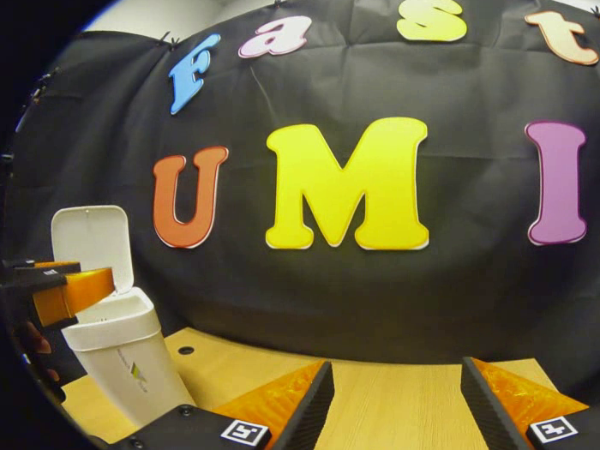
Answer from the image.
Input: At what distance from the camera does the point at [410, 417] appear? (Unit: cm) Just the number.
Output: 37.1
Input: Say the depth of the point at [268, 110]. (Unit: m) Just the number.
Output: 0.645
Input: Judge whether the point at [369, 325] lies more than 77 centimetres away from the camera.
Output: no
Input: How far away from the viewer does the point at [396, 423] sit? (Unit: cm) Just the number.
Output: 36.3
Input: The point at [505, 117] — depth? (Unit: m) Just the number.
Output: 0.417
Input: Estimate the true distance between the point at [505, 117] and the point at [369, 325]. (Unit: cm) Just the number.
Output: 60.7
